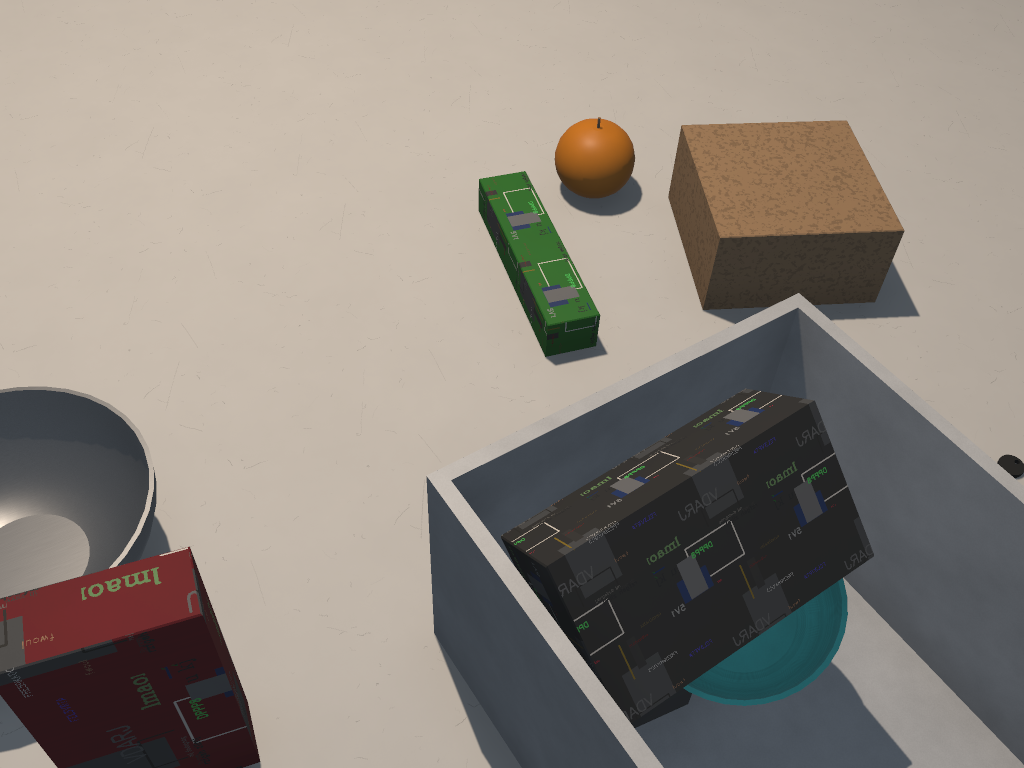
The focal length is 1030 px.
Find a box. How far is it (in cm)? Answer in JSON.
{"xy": [694, 545], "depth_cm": 50.7}
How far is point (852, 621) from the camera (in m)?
0.669
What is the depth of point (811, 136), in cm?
88.9
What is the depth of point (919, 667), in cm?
65.0
